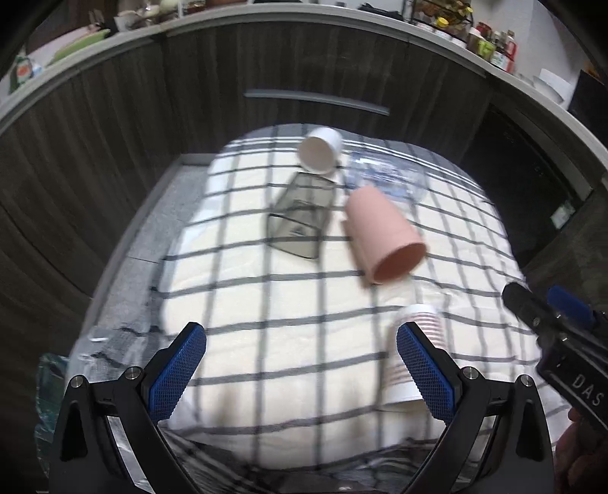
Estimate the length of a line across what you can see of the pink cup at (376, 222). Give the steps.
Real size: about 12.0 cm
Opposite edges: (359, 188), (403, 275)
Size in pixels = sqrt((403 - 359)^2 + (275 - 188)^2) = 97 px
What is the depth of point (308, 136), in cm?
33.1
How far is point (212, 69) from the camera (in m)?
0.677
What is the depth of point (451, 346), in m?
0.226
